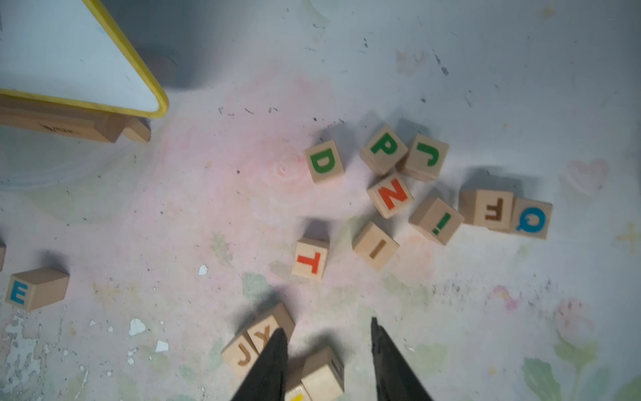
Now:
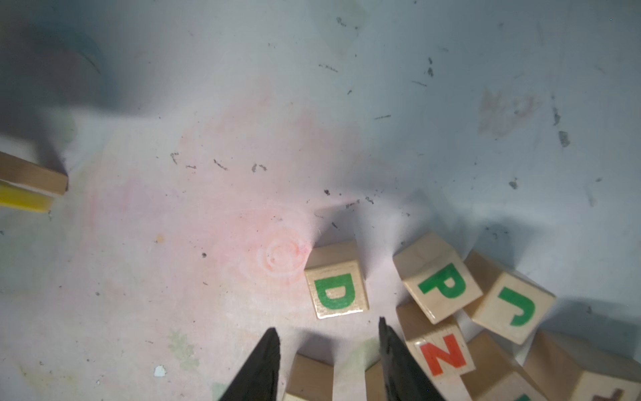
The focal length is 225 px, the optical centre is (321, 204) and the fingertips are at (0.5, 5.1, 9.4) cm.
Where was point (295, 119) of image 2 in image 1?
[293, 79]
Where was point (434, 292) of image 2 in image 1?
[380, 152]
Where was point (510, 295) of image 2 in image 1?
[423, 146]
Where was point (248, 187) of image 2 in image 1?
[266, 123]
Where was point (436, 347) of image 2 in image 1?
[387, 189]
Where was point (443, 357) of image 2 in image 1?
[392, 195]
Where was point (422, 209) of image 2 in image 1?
[373, 121]
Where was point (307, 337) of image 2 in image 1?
[309, 222]
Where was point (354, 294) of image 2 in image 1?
[335, 164]
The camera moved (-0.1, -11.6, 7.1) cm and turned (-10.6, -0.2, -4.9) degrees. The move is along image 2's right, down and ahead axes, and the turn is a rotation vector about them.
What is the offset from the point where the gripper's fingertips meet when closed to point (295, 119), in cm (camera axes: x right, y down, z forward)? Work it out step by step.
Same point in image 1: (293, 79)
Lens distortion: small, but non-square pixels can throw off triangulation
Estimated depth ≈ 13.6 cm
Right of the camera ≈ -1.5 cm
Down from the camera ≈ -4.8 cm
From the fingertips = (right, down, depth) − fingertips = (-1.5, -4.8, 13.6) − (0.5, 5.1, 9.4) = (-2.0, -9.9, 4.2) cm
Would closing now pinch that exact spot? no
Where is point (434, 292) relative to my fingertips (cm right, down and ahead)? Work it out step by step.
Same point in image 1: (380, 152)
Lens distortion: small
Corrected for the turn = (380, 152) rotated by (10.6, 0.2, 4.9) degrees = (391, 111)
Shift in y = 111 − 292 = -181 px
Pixels from centre = 111 − 204 = -93 px
Depth = (focal length × move down − pixels from centre × move ahead) ÷ shift = (225 × (-11.6) − (-93) × 7.1) ÷ (-181) = (-2610 − (-660.3)) ÷ (-181) = -1949.7 ÷ (-181) = 10.8 cm
Right of the camera ≈ 5.4 cm
Down from the camera ≈ 3.9 cm
From the fingertips = (right, down, depth) − fingertips = (5.4, 3.9, 10.8) − (0.5, 5.1, 9.4) = (4.9, -1.2, 1.4) cm
Would closing now pinch that exact spot? no
